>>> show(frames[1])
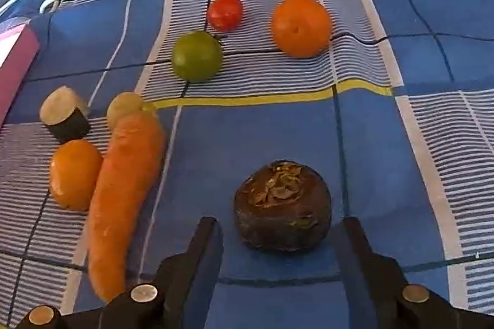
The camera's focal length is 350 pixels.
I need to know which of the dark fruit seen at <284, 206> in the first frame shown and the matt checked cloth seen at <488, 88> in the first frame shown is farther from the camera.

matt checked cloth

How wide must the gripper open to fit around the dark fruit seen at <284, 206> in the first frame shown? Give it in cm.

4.0

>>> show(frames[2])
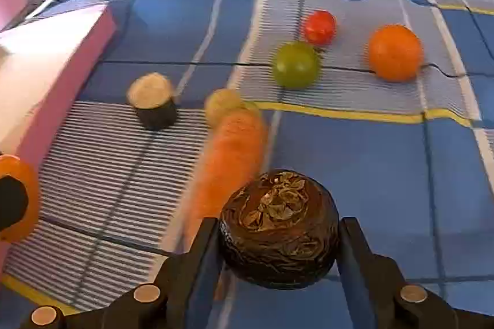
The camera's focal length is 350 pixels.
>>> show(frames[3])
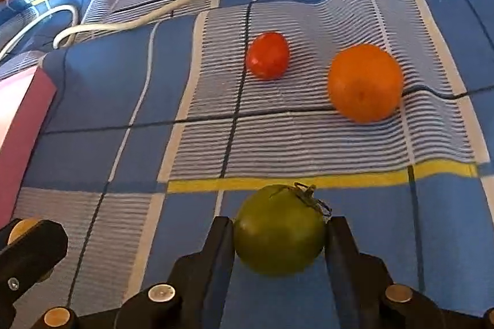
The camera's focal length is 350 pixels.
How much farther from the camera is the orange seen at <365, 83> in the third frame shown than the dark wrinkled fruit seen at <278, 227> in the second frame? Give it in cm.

5.4

